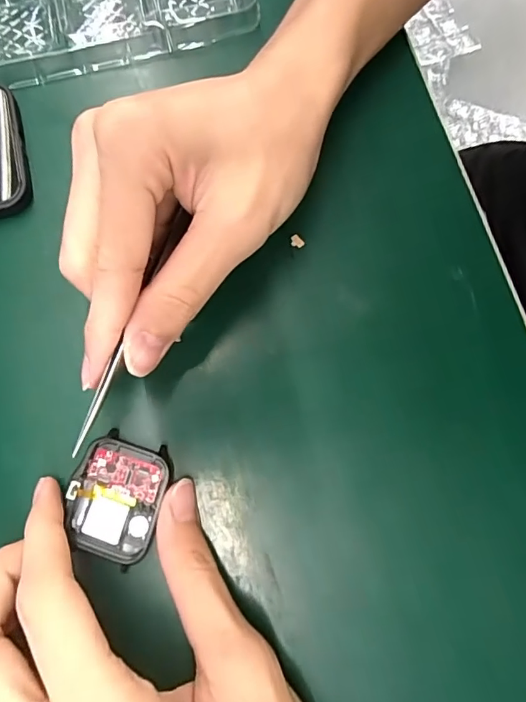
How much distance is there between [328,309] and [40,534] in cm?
15.3

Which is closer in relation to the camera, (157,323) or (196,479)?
(157,323)

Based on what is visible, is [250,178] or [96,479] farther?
[96,479]

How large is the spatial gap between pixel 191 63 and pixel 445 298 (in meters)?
0.187

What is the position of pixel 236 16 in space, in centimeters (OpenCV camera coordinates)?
(-1.5, -18.8, 25.1)

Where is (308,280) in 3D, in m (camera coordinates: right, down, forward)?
(0.020, -0.035, 0.233)

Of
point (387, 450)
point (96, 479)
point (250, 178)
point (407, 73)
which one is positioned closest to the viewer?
point (250, 178)

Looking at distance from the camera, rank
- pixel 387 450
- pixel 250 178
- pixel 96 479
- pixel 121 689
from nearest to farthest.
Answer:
pixel 121 689 → pixel 250 178 → pixel 96 479 → pixel 387 450

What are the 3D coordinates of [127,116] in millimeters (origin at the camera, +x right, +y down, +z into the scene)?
(-46, -79, 149)

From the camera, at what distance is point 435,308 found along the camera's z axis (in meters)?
0.237

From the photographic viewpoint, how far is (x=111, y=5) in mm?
250

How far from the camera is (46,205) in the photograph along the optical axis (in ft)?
0.745

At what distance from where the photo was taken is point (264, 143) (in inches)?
6.85

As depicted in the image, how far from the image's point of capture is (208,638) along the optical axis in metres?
0.174

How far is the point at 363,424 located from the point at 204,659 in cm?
10.9

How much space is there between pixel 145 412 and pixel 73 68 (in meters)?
0.194

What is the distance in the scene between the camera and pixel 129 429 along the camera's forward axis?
0.215 m

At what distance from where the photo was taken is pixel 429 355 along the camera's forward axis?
23.5 cm

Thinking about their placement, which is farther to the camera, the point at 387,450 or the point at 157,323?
the point at 387,450

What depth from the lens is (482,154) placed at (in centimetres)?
52.3

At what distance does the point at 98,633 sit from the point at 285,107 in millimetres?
193

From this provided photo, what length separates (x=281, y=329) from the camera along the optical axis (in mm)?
231

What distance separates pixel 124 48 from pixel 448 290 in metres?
0.214
